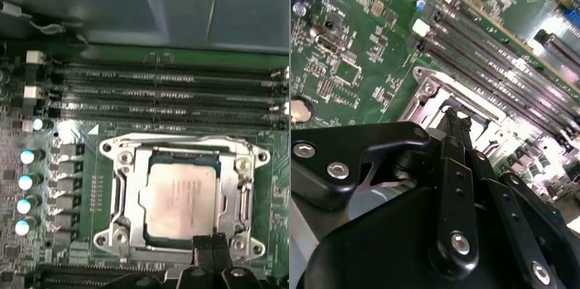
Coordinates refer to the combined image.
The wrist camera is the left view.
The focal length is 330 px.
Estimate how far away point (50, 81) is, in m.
0.193
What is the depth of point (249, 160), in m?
0.195
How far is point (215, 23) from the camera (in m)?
0.159
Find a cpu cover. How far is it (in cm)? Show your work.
Position in the image: (242, 203)
Endpoints: (111, 195), (251, 201)
Size in the image = sqrt((251 - 111)**2 + (201 - 195)**2) = 140 px
Actual size ~ 8.3 cm
Distance from the camera = focal length * actual size / size in the image = 330 * 8.3 / 140 = 19.6 cm
